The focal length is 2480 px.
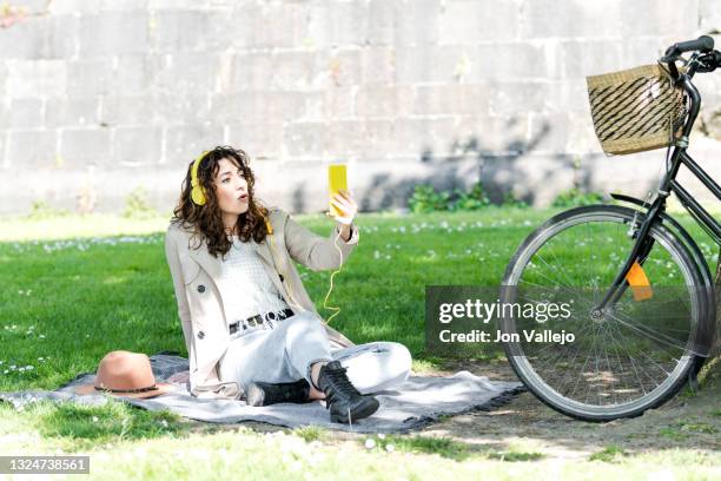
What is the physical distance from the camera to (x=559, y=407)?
10531mm

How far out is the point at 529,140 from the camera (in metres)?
29.1

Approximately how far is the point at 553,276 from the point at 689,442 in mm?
3597

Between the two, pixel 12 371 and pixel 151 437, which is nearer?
pixel 151 437

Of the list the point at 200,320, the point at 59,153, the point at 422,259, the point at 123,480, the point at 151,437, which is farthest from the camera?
the point at 59,153

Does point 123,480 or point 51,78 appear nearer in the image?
point 123,480

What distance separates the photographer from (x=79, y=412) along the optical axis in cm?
1070

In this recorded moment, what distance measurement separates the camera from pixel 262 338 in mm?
11648

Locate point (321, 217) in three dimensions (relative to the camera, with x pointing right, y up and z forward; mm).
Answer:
(-449, 261, 28187)

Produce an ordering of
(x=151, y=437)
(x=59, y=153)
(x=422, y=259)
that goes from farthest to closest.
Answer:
(x=59, y=153), (x=422, y=259), (x=151, y=437)

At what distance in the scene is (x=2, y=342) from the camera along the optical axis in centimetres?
1504

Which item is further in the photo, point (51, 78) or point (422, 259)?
point (51, 78)

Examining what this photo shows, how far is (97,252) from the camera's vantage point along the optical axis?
75.0 feet

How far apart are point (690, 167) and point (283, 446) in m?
2.32

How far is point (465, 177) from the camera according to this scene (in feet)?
95.7

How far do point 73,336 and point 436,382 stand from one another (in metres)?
3.63

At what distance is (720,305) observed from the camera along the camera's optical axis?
1122cm

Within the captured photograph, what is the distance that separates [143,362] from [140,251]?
1066 centimetres

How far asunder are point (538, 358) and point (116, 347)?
2.71m

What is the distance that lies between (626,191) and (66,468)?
1910 centimetres

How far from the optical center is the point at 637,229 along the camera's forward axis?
10.4 m

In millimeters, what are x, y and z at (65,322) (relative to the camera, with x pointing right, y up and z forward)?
(-1932, -536, 16234)

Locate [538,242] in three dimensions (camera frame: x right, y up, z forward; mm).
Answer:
(763, -8, 10609)
